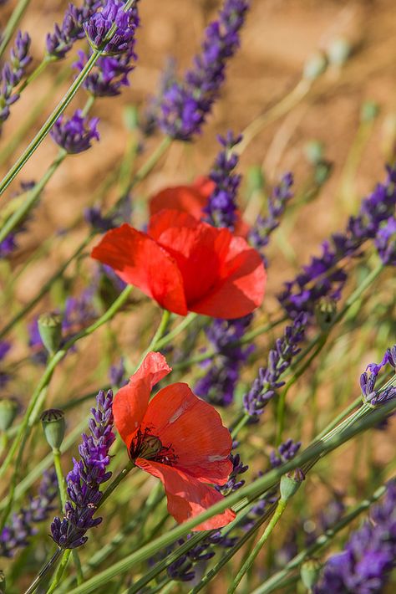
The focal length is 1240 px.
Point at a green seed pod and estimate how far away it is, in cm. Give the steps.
Position in the image: (53, 427)
Opposite edges: (52, 408), (56, 448)
Apparent size = √((56 − 52)² + (448 − 408)²) = 40 px
Real size ≈ 1.4 cm
Depth = focal length × real size / apparent size = 1240 × 1.4 / 40 = 43.4 cm
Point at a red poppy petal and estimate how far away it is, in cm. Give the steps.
Position in the image: (191, 432)
Opposite edges: (159, 390), (226, 479)
Apparent size = √((226 − 159)² + (479 − 390)²) = 111 px
Real size ≈ 3.9 cm
Depth = focal length × real size / apparent size = 1240 × 3.9 / 111 = 43.6 cm
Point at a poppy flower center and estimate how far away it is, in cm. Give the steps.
Position in the image: (151, 448)
Opposite edges: (133, 440), (175, 459)
Apparent size = √((175 − 133)² + (459 − 440)²) = 46 px
Real size ≈ 1.7 cm
Depth = focal length × real size / apparent size = 1240 × 1.7 / 46 = 45.8 cm
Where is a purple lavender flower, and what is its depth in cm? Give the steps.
Position in the image: (88, 477)
Opposite edges: (68, 547), (109, 390)
Apparent size = √((109 − 68)² + (547 − 390)²) = 162 px
Real size ≈ 5.3 cm
Depth = focal length × real size / apparent size = 1240 × 5.3 / 162 = 40.6 cm
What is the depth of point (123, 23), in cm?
42.0
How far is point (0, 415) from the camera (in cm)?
48.4
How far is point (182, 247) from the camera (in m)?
0.480
